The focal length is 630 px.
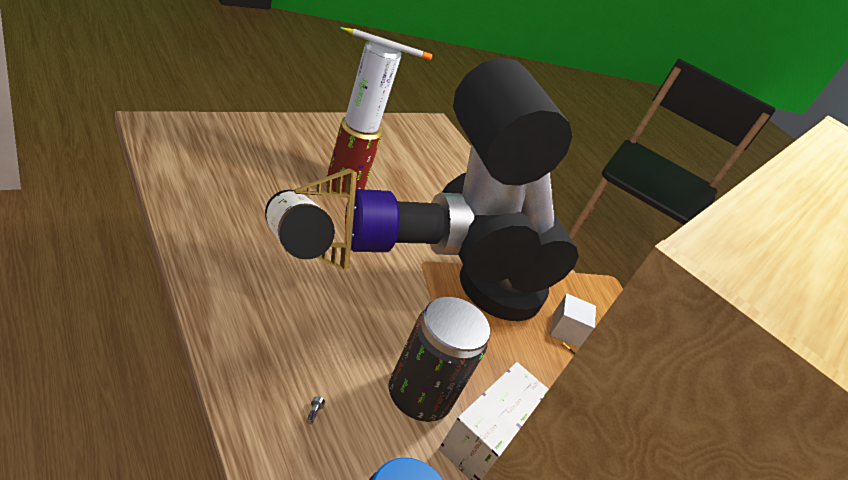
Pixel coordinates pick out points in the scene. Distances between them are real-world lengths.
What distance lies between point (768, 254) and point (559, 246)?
1.612 ft

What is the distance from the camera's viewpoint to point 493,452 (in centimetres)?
67.6

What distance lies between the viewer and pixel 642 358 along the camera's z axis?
0.358 metres

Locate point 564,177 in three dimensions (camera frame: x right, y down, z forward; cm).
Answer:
(73.4, -32.6, 329.0)

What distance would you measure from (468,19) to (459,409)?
366.9 centimetres

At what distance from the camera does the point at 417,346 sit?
696mm

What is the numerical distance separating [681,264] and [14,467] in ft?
5.401

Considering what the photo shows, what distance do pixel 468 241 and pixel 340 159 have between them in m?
0.305

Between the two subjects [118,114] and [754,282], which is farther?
[118,114]

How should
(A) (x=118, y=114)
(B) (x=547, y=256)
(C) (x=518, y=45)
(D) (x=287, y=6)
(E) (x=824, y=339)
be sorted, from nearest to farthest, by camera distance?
(E) (x=824, y=339) < (B) (x=547, y=256) < (A) (x=118, y=114) < (D) (x=287, y=6) < (C) (x=518, y=45)

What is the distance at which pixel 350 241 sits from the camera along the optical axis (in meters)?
0.774

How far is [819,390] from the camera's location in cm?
29.8

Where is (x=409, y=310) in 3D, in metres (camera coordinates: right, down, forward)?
(-0.020, 0.099, 0.887)

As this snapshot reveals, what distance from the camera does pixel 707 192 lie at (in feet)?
8.570

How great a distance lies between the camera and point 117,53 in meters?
2.845

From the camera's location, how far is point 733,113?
2.510 metres

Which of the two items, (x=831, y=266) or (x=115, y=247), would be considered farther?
(x=115, y=247)

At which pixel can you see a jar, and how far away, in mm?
(439, 358), 679 mm

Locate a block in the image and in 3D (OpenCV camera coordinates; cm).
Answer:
(573, 320), at (21.6, 11.6, 91.1)
